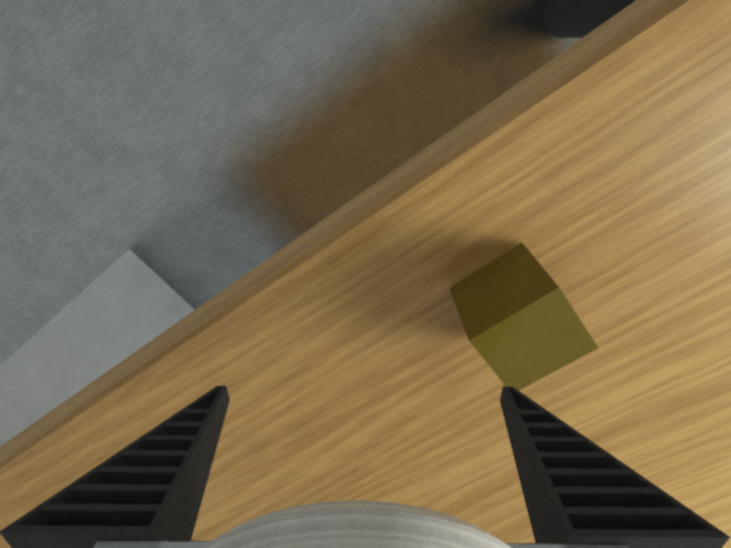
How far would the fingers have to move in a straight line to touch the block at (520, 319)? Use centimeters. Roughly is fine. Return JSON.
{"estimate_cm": 6}
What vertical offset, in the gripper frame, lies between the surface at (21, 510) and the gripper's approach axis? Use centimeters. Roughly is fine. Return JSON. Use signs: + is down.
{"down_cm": 12}
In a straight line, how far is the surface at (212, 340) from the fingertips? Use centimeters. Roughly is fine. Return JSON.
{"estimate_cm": 8}
